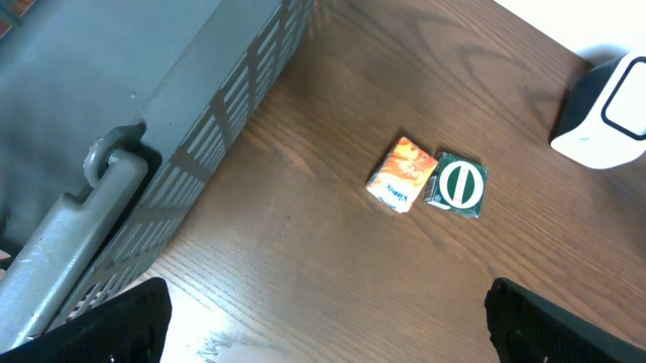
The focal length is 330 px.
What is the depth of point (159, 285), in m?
0.095
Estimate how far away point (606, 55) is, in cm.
44.8
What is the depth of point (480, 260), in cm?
40.7
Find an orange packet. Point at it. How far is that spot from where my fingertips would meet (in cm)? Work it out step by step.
Where the fingertips would meet: at (322, 298), depth ≈ 9.5 cm
Orange packet: at (402, 174), depth ≈ 37.1 cm
Ahead = object depth - fingertip depth = 37.1 - 9.5 = 27.6 cm
Right of the fingertips ≈ 8.7 cm
Down from the fingertips ≈ -4.2 cm
Distance = sqrt(ahead^2 + right^2 + down^2) = sqrt(27.6^2 + 8.7^2 + (-4.2)^2) = 29.2 cm
